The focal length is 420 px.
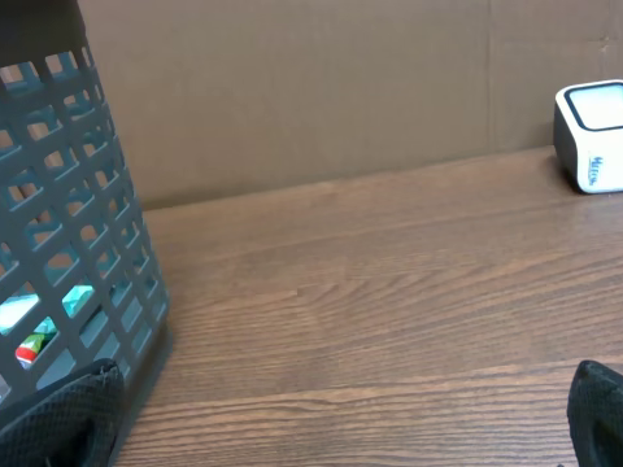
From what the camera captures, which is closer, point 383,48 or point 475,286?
point 475,286

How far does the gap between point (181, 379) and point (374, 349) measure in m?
0.157

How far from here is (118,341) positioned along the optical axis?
0.295 meters

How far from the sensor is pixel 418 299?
36.2 centimetres

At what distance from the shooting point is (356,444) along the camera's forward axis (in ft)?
0.855

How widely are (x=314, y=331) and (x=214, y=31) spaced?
1.382 feet

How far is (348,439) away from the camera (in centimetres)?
26.5

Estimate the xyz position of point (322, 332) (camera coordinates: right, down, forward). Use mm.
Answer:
(10, 83, 354)

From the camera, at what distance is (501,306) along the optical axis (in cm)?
33.1

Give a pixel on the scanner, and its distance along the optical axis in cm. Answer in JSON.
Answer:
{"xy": [611, 136], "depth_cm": 41.4}

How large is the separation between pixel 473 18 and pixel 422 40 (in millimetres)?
66

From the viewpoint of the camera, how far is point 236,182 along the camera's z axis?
0.664m

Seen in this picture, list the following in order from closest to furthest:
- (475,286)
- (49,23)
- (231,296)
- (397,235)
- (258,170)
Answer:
1. (49,23)
2. (475,286)
3. (231,296)
4. (397,235)
5. (258,170)

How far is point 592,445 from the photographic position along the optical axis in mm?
76

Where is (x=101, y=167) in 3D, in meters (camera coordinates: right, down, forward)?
(-0.143, -0.045, 0.300)

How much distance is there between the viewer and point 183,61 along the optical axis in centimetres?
58.3

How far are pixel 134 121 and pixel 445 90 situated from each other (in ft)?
1.467

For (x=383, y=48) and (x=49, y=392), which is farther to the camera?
(x=383, y=48)
